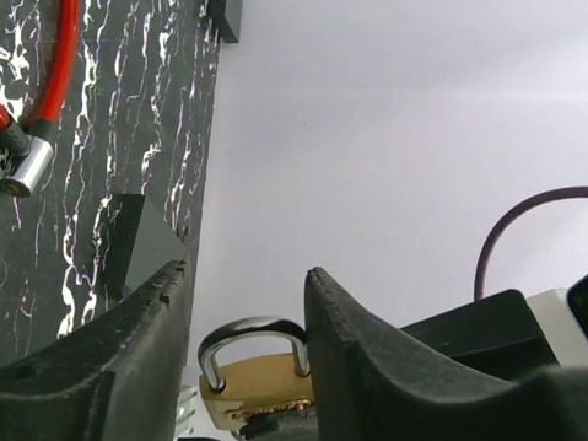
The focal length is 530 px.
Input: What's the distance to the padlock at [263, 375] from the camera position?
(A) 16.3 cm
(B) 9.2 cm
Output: (A)
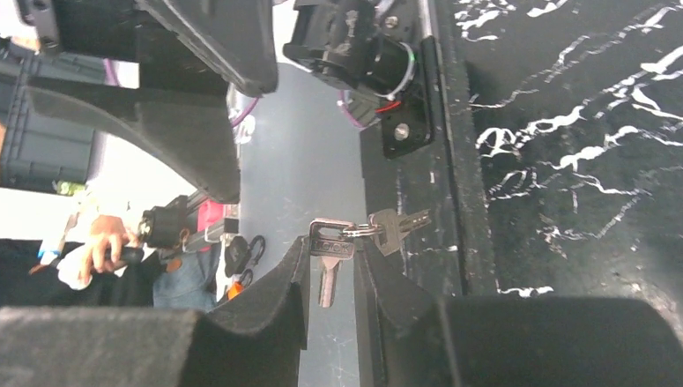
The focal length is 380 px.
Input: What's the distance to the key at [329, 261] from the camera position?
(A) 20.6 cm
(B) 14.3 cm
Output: (B)
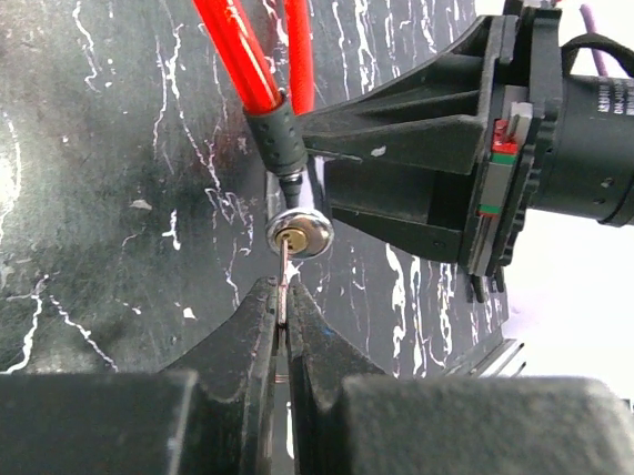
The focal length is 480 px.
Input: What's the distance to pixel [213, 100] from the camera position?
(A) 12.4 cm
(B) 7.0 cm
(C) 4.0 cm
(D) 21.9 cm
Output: (D)
